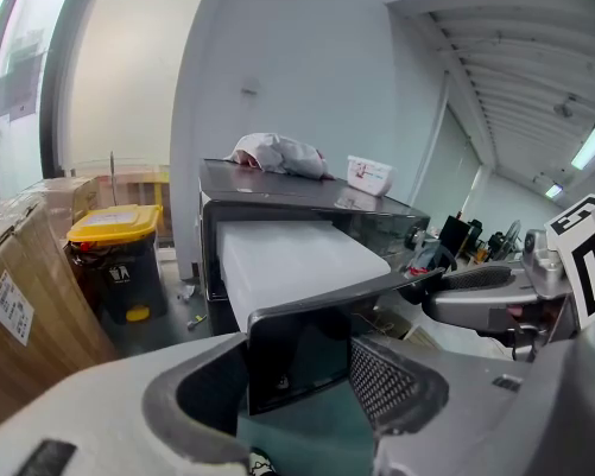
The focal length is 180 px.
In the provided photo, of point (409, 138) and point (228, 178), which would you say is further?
point (409, 138)

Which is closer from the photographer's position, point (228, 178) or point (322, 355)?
point (322, 355)

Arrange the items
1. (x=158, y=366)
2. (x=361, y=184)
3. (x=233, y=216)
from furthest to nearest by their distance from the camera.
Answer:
(x=361, y=184)
(x=233, y=216)
(x=158, y=366)

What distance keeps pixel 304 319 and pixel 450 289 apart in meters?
0.180

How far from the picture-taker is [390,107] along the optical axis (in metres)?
1.221

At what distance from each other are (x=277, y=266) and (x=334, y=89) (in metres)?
1.323

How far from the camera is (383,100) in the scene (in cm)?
116.1

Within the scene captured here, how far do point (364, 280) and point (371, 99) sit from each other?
5.057 ft

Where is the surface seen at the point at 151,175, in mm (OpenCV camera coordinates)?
(-1089, -482, 1080)

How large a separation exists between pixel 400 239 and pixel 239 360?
39.9 cm

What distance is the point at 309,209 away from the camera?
221mm

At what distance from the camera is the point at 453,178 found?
241.3cm

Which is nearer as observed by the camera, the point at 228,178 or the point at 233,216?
the point at 233,216

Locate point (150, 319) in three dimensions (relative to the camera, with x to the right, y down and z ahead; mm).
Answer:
(-798, 439, 746)

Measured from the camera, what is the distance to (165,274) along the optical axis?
1.072m

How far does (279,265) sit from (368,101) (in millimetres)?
1536

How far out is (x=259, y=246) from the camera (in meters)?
0.158

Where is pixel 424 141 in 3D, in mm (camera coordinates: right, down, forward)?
(1427, -1096, 1638)

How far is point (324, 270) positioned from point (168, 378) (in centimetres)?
13.1

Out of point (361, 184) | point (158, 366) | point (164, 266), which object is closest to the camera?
point (158, 366)

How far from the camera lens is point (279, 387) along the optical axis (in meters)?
0.108

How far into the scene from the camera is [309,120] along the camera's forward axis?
101.5 cm

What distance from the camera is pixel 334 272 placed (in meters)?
0.154
